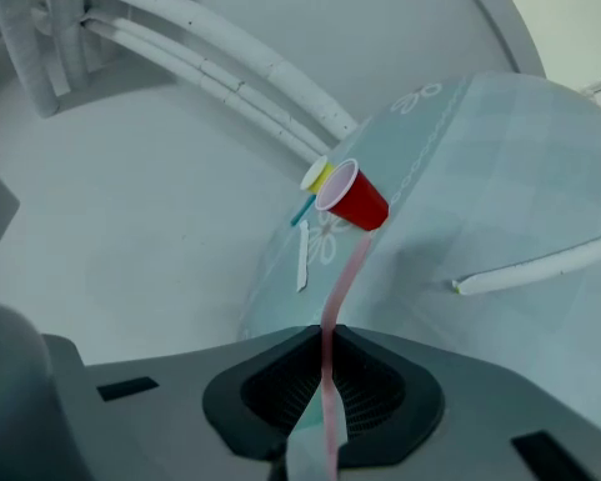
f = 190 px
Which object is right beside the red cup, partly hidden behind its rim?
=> A small yellow cup with a white top
How far into the scene is the spot at 278,116, counting from the camera? Roughly is fine.
=> 0.57 meters
ok so the spot at 339,69 and the red cup seen at 360,200, which one is further away from the camera in this shot
=> the spot at 339,69
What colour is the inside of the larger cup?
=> The inside of the larger cup is white.
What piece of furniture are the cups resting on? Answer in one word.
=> Table
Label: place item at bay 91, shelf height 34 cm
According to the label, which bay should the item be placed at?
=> The item should be placed at bay 91.
